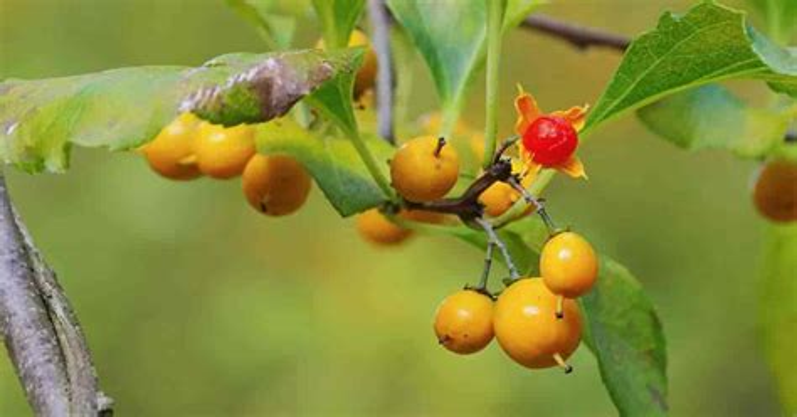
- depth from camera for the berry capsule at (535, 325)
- Estimated at 0.187 metres.
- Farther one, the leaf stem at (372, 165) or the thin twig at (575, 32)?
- The thin twig is more distant.
